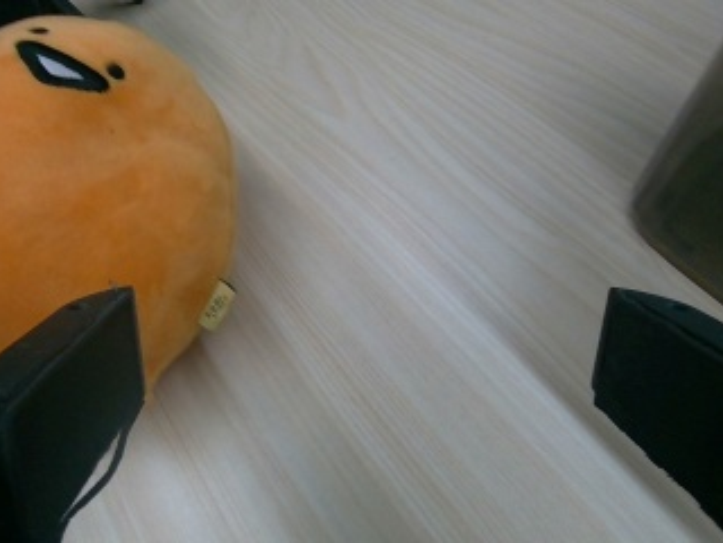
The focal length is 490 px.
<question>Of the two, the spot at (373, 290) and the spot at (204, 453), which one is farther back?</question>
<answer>spot at (373, 290)</answer>
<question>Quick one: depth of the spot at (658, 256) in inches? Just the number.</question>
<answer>9.3</answer>
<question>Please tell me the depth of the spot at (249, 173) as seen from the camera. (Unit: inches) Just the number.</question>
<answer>10.3</answer>
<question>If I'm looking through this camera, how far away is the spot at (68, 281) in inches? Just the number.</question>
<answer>5.2</answer>
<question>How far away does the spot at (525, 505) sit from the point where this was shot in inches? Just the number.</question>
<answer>7.3</answer>
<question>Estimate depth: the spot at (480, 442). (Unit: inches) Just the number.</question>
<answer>7.7</answer>
